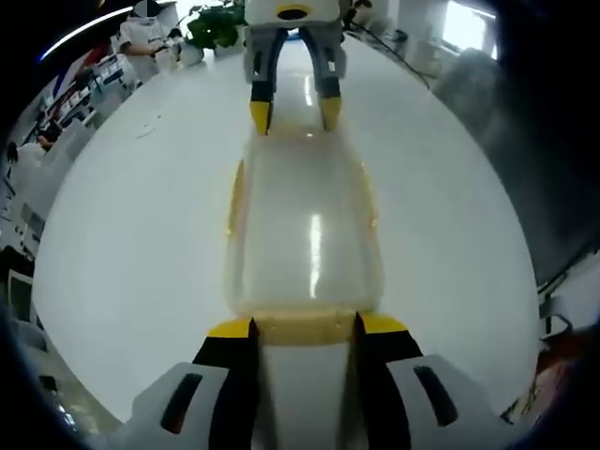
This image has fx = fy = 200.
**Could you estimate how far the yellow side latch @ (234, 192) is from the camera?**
About 17.5 cm.

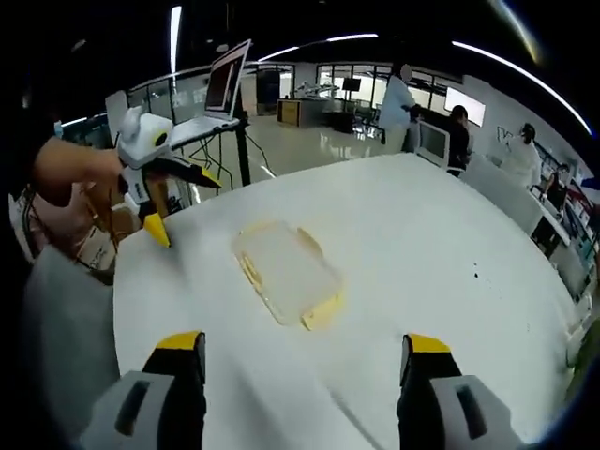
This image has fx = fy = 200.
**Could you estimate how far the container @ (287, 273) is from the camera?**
About 27.7 cm.

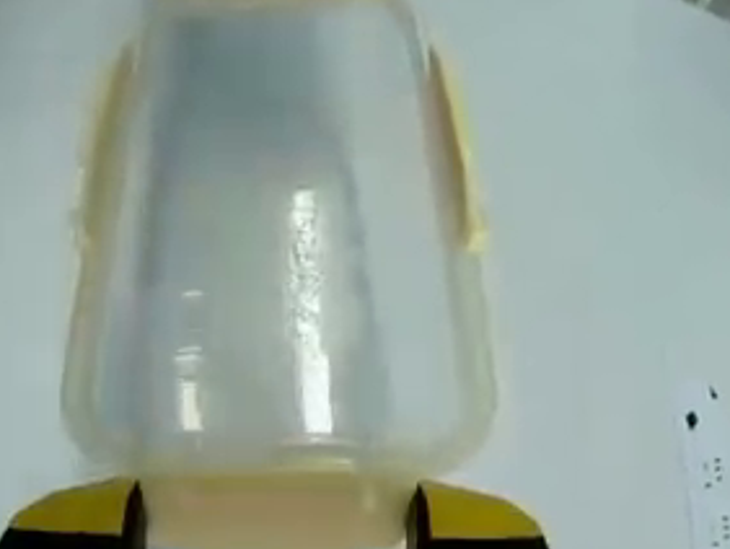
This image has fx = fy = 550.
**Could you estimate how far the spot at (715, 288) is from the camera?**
About 36.0 cm.

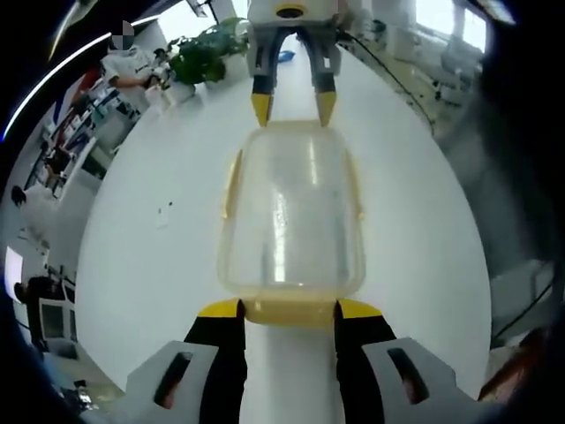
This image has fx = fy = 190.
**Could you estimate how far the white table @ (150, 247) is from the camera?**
About 30.5 cm.

